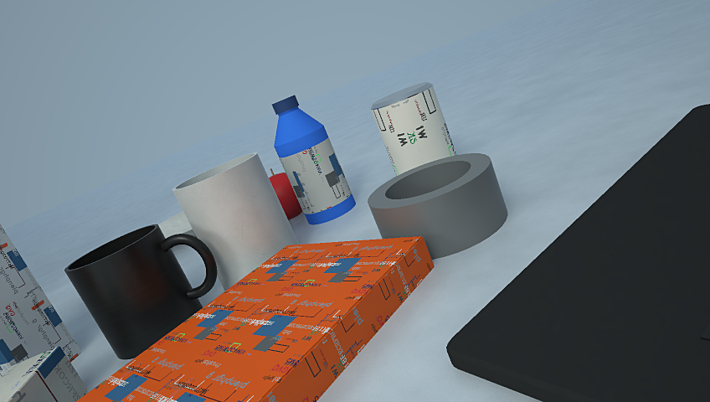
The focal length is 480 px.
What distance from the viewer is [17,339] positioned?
42.6 cm

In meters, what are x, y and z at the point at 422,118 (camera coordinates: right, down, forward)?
(0.072, -0.088, 0.510)

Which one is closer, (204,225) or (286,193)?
(204,225)

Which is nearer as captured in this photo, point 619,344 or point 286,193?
point 619,344

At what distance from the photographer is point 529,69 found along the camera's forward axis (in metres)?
1.09

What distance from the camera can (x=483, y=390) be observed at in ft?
0.73

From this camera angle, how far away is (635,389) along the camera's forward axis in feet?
0.58

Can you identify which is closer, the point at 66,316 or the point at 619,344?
the point at 619,344

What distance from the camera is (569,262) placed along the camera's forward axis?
0.887ft

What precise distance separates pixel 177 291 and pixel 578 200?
1.143 ft

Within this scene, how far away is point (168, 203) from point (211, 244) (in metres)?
1.01

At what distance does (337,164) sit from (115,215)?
132.6cm

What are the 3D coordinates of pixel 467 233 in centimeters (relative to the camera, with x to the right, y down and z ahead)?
(8.5, 2.4, 36.1)

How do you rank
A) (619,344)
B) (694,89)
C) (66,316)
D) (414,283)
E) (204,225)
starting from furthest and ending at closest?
(66,316) > (694,89) > (204,225) > (414,283) > (619,344)

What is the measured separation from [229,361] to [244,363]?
1.4 centimetres

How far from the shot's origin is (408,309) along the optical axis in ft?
1.03

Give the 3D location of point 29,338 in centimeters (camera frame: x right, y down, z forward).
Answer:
(-29.9, 12.6, 43.7)

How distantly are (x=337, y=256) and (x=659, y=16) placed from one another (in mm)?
1091

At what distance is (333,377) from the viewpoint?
273 millimetres

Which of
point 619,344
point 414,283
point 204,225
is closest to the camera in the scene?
point 619,344

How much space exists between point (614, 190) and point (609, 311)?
0.14 metres

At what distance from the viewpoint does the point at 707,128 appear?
1.212 ft

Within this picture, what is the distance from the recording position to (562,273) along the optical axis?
0.863ft
